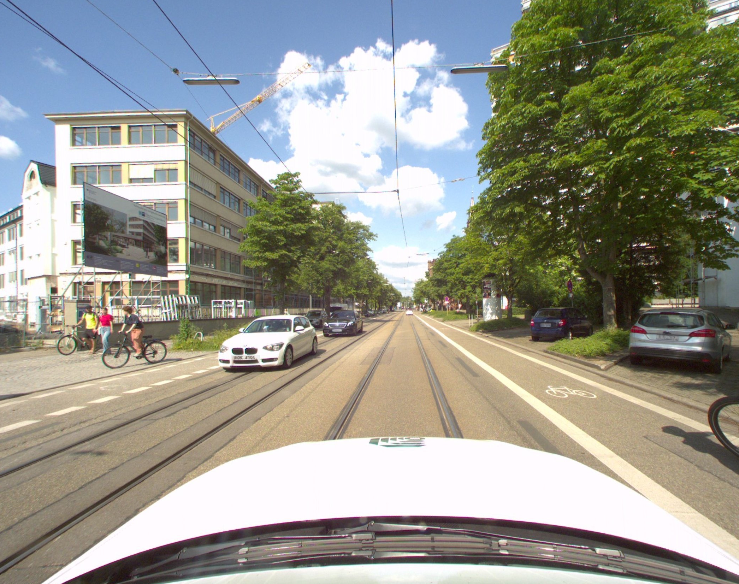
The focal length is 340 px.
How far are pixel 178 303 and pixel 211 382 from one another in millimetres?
17578

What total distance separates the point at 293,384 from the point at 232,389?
115cm

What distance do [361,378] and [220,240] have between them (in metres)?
39.4

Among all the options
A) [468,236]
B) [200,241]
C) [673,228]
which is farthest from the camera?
[200,241]

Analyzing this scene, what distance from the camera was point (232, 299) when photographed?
38038 mm

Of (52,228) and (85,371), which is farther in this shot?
(52,228)

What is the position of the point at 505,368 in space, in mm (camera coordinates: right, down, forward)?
(3481, 1913, 8412)

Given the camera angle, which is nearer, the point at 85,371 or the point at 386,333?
the point at 85,371

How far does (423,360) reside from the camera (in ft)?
32.4

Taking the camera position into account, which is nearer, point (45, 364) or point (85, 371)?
point (85, 371)

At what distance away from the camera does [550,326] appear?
1395 centimetres

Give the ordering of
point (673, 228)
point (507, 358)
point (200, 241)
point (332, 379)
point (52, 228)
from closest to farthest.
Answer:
point (332, 379), point (507, 358), point (673, 228), point (200, 241), point (52, 228)

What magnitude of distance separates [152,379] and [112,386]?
76cm

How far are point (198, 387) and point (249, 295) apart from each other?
48237 mm

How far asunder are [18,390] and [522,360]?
40.1ft

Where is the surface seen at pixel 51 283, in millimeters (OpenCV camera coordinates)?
(-39264, -948, 45582)

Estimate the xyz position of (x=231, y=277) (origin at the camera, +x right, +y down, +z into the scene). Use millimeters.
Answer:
(-17028, -1691, 44305)

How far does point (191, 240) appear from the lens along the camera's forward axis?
36828 mm

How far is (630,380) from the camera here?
6549mm

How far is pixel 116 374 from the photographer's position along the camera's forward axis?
977 cm

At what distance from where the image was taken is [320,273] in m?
34.8

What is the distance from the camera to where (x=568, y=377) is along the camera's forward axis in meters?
7.25

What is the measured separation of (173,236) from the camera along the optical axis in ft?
117
